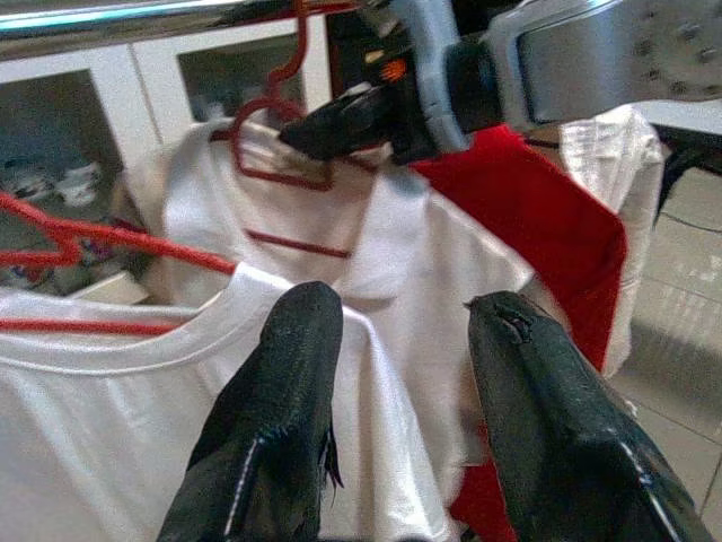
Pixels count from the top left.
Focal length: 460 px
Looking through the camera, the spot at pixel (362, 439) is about 254 mm away.
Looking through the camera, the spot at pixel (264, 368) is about 70 mm away.
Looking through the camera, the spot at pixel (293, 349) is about 74 mm away.
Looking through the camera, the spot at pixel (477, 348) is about 95 mm away.
